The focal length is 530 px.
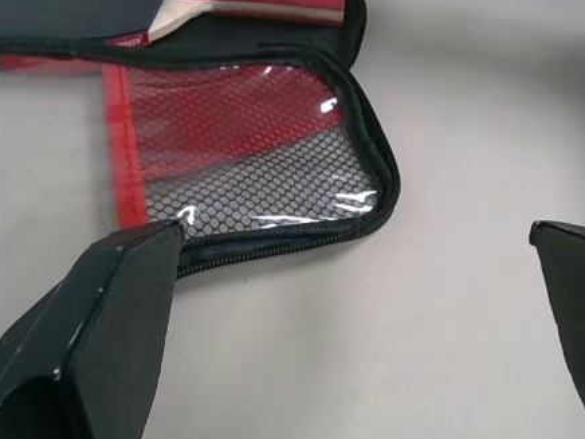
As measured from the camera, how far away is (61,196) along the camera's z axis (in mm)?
218

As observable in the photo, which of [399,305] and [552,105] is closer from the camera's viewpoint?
[399,305]

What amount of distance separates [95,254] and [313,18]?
241mm

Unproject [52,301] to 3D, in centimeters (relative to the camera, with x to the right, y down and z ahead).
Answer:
(-3.0, 1.0, 6.8)

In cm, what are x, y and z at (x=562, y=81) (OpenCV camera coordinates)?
(15.4, -7.9, 28.8)

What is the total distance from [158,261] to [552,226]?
0.072 meters

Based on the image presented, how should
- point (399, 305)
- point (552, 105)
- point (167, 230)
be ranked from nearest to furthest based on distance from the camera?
point (167, 230) → point (399, 305) → point (552, 105)

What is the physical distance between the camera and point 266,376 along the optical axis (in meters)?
0.182

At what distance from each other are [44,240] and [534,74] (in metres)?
0.263

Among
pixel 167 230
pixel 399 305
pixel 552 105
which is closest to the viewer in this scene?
pixel 167 230

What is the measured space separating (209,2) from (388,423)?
0.745 feet

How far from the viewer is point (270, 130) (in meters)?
0.235

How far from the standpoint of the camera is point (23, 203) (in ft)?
0.709

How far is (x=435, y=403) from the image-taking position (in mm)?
181

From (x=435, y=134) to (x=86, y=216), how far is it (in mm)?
163

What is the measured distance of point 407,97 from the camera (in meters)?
0.272

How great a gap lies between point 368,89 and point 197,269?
0.137 meters

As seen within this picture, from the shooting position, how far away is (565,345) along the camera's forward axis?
91 mm

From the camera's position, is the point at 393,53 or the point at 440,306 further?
the point at 393,53

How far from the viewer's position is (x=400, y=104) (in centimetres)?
26.9

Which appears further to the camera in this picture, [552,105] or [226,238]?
[552,105]

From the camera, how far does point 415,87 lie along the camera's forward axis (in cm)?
27.6

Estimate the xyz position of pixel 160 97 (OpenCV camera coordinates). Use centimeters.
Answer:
(-6.0, -5.6, 24.0)
